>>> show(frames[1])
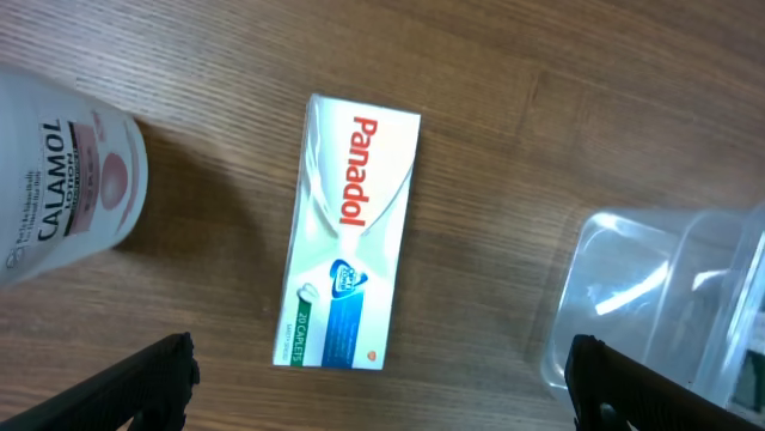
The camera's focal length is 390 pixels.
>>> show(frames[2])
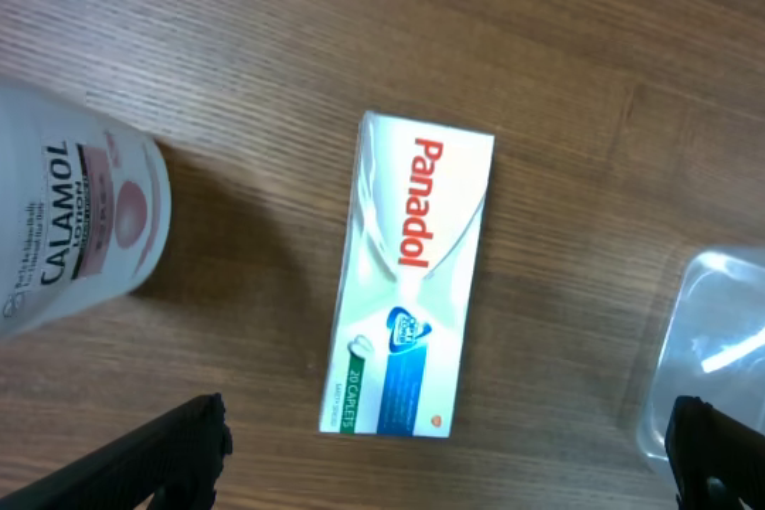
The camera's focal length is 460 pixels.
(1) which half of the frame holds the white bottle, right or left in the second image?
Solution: left
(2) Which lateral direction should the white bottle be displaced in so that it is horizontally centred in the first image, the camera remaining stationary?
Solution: right
